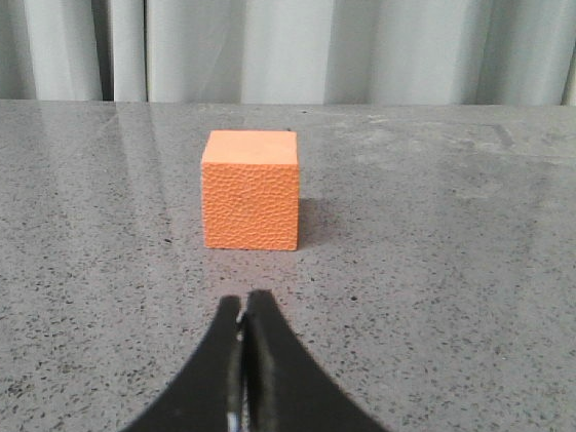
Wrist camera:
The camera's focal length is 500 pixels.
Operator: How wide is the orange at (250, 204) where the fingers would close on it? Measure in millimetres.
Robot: The breadth of the orange at (250, 204) is about 59mm.
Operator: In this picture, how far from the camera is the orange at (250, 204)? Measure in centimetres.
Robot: Seen from the camera, the orange at (250, 204) lies at a depth of 30.7cm.
